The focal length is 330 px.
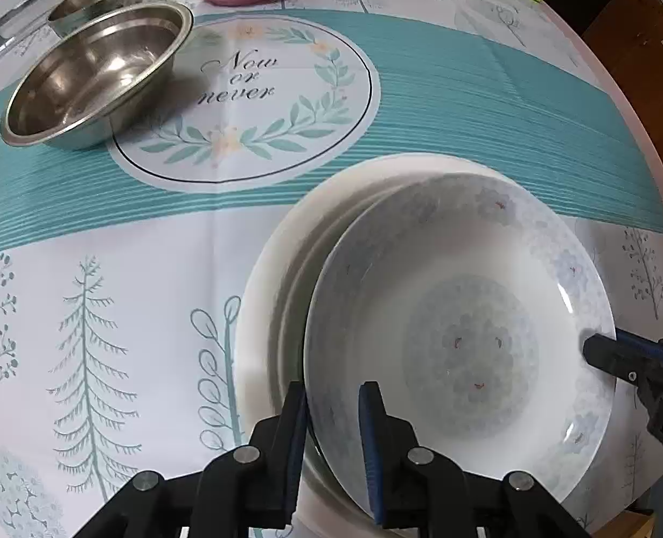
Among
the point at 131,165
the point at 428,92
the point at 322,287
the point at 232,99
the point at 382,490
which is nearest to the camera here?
the point at 382,490

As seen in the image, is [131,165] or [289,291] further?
[131,165]

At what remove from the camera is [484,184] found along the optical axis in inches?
5.92

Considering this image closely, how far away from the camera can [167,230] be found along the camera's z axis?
0.531 ft

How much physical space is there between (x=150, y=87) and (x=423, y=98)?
0.611 feet

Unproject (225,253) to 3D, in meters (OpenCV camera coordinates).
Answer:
(-0.053, -0.009, 0.162)

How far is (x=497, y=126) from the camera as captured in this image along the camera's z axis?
22.2cm

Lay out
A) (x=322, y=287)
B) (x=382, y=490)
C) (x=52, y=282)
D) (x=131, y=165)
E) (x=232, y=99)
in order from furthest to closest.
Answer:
(x=232, y=99) → (x=131, y=165) → (x=52, y=282) → (x=322, y=287) → (x=382, y=490)

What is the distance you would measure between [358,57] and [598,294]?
0.235 meters

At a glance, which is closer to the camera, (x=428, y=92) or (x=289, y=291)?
(x=289, y=291)

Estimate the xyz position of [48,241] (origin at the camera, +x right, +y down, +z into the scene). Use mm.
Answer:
(-175, -24, 150)

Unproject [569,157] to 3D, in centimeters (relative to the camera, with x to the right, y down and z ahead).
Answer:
(21.1, -10.7, 22.9)

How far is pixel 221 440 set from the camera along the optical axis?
0.439ft

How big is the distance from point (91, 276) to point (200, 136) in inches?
4.09

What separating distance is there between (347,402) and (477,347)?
7.0cm

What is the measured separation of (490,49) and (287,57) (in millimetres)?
218

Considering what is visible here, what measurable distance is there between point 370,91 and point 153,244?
174 millimetres

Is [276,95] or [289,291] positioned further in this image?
[276,95]

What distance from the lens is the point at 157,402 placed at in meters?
0.135

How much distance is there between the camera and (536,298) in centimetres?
15.7

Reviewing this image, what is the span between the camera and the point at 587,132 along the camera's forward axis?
253 mm

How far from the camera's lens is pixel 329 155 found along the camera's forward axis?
0.617ft

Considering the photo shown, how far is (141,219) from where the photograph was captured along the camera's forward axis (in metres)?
0.162
